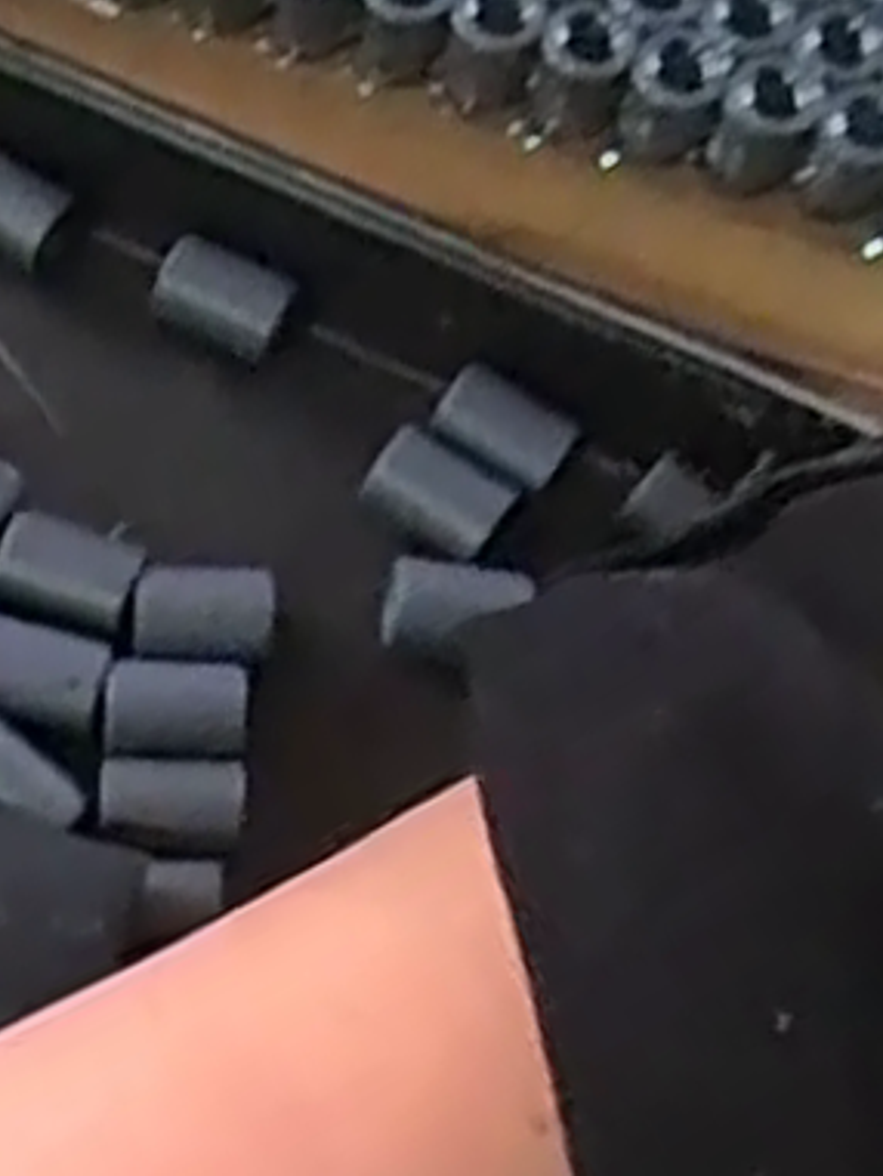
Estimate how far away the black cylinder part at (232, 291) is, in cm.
31.5
